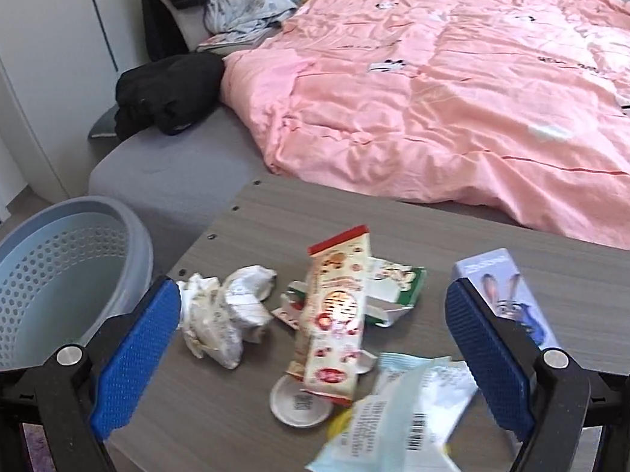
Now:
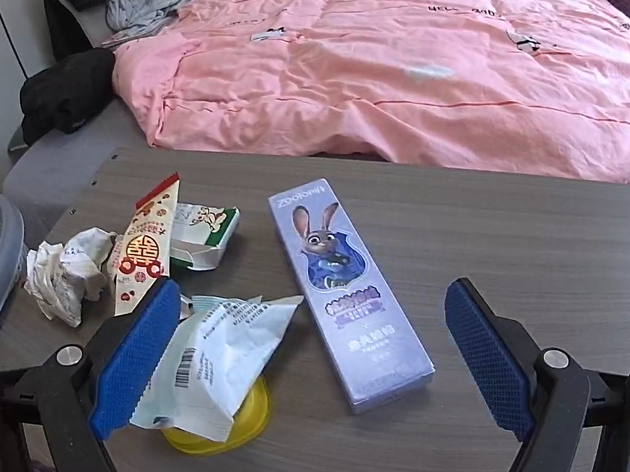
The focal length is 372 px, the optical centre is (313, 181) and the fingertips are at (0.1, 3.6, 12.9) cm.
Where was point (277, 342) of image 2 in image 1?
[468, 401]
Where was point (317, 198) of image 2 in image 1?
[501, 267]
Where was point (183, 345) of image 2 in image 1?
[410, 409]
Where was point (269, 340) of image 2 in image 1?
[462, 399]
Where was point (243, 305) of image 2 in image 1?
[449, 369]
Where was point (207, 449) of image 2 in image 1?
out of view
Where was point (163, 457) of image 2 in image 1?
out of view
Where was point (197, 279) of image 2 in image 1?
[372, 332]
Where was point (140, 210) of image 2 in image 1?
[324, 259]
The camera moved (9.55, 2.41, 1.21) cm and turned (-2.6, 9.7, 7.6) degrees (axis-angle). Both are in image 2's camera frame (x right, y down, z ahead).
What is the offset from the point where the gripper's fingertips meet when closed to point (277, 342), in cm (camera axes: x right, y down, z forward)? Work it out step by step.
Same point in image 1: (468, 401)
Lens distortion: too large to triangulate
Estimated depth ≈ 18.8 cm
Right of the camera ≈ -2.0 cm
Down from the camera ≈ 8.8 cm
Offset = (right, down, depth) − fingertips = (-2.0, 8.8, 18.8) − (0.1, 3.6, 12.9) = (-2.1, 5.2, 5.9) cm
If I closed now, would that point be between the fingertips? no
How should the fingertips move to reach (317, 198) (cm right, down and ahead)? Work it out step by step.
Same point in image 1: (501, 267)
Lens distortion: too large to triangulate
Estimated depth ≈ 24.6 cm
Right of the camera = (x − centre x) × depth ÷ focal length = (317 − 313) × 24.6 ÷ 372 = 0.3 cm
Down from the camera = (y − centre y) × depth ÷ focal length = (198 − 181) × 24.6 ÷ 372 = 1.1 cm
Offset = (right, down, depth) − fingertips = (0.3, 1.1, 24.6) − (0.1, 3.6, 12.9) = (0.2, -2.5, 11.7) cm
If I closed now, would that point be between the fingertips? no
